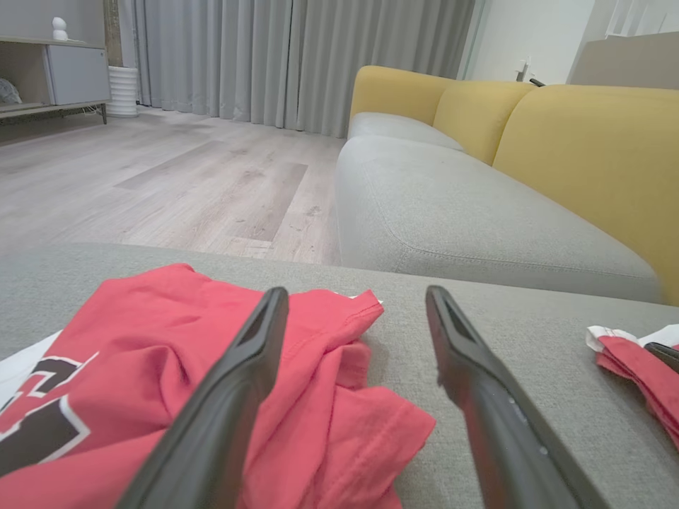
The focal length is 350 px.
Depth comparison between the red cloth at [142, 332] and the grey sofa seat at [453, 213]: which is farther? the grey sofa seat
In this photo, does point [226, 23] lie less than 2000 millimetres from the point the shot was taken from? no
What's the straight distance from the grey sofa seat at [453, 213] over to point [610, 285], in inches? 12.5 inches
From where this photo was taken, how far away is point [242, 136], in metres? 2.774 metres
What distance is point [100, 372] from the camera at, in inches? 5.2 inches
